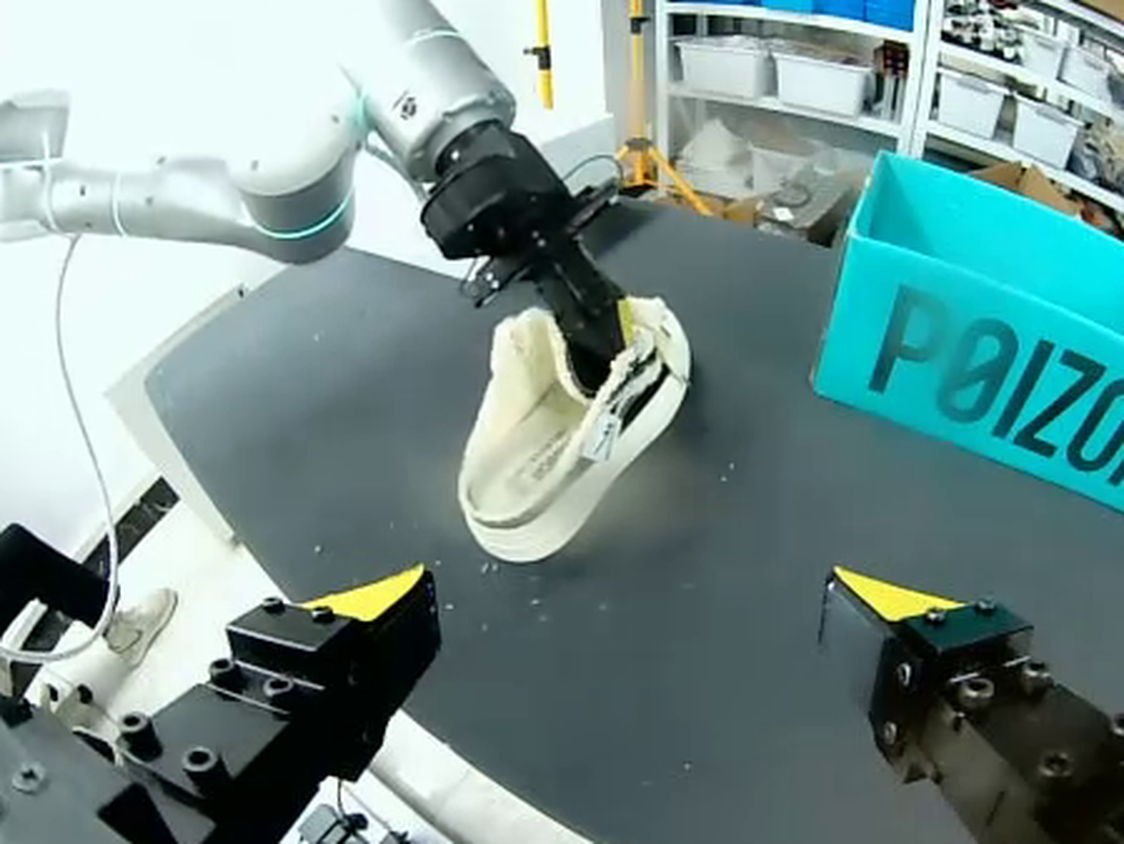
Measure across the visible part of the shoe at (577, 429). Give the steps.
True size ≈ 12.2 cm
Edges: (482, 405), (644, 446)
Apparent size = sqrt((644 - 482)^2 + (446 - 405)^2) = 167 px
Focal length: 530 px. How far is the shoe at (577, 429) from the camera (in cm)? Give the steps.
Depth = focal length * true size / apparent size = 530 * 12.2 / 167 = 38.7 cm
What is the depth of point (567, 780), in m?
0.231
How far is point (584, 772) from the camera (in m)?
0.234
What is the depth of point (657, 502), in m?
0.371
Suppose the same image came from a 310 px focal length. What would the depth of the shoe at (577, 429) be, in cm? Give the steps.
Depth = focal length * true size / apparent size = 310 * 12.2 / 167 = 22.6 cm
